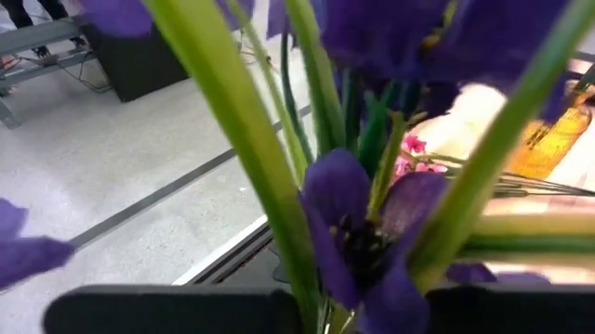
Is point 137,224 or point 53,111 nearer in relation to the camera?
point 137,224

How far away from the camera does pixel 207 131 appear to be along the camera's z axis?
1.96 metres

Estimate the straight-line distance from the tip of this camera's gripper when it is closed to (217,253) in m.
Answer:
0.28

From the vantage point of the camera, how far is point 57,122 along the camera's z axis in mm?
2140

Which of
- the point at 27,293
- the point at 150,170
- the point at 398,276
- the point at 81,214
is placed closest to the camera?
the point at 398,276

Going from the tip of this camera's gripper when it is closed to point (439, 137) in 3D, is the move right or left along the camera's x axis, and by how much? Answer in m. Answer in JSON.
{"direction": "right", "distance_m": 0.216}

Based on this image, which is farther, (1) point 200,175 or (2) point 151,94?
(2) point 151,94

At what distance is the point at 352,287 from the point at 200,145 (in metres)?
1.90

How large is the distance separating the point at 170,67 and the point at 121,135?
27.18 inches

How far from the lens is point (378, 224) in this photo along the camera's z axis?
82 millimetres

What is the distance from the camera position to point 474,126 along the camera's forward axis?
50.2 cm

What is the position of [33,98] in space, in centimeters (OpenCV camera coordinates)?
(-215.4, -57.3, 240.1)

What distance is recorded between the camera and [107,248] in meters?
1.38

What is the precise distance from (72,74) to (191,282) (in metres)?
3.04

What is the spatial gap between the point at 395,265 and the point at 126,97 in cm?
262.4

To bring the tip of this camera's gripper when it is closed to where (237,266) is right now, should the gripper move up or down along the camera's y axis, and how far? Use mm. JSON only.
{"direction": "down", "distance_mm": 91}

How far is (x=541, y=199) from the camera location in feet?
1.28

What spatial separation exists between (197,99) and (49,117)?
1.10m

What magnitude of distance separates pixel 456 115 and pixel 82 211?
1.77m

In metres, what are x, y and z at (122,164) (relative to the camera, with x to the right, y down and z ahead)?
(-1.061, -0.030, 1.783)

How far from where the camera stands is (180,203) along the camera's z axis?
1543 mm

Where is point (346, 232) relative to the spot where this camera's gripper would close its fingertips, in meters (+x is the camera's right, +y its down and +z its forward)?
(0.002, -0.002, -0.029)

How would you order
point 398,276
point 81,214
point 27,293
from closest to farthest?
1. point 398,276
2. point 27,293
3. point 81,214

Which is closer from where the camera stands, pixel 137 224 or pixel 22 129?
pixel 137 224

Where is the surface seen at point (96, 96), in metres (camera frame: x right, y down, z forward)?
(-1.612, -0.577, 2.358)

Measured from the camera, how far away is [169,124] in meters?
2.03

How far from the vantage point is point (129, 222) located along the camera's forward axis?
1.48m
